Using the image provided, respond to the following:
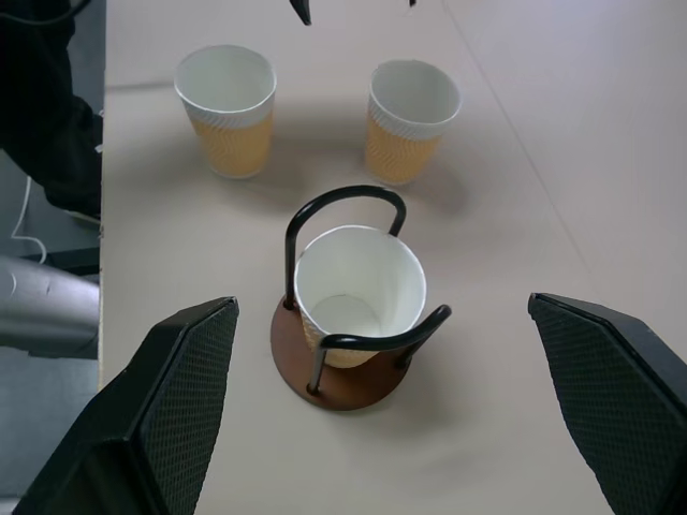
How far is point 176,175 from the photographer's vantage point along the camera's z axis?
0.37m

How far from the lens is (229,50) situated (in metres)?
0.33

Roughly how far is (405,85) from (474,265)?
16.3cm

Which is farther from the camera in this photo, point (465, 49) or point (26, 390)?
point (26, 390)

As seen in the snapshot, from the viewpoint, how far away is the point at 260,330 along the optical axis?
31.7 cm

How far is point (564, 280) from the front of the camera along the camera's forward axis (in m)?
0.37

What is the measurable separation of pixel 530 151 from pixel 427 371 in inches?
10.42

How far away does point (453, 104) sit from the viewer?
330 mm

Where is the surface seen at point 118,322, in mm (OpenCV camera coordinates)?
(-158, 45, 305)

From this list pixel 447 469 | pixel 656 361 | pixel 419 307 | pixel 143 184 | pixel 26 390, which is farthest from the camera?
pixel 26 390

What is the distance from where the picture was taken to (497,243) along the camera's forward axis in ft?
1.25

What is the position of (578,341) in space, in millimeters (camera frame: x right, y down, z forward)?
(47, 16, 84)

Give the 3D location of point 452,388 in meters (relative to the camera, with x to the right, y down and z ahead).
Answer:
(0.084, 0.095, 0.315)

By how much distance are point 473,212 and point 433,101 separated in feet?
0.35

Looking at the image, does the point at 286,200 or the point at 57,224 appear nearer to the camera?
the point at 286,200

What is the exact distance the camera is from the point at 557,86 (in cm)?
49.1

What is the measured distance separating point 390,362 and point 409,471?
7.3cm

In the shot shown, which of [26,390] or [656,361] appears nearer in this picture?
[656,361]

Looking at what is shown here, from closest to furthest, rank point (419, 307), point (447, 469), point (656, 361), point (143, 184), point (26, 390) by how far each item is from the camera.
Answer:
1. point (656, 361)
2. point (419, 307)
3. point (447, 469)
4. point (143, 184)
5. point (26, 390)

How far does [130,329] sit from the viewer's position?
30.4cm

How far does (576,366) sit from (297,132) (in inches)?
14.19

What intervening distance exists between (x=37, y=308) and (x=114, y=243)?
0.18 meters

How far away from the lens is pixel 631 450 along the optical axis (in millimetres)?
69
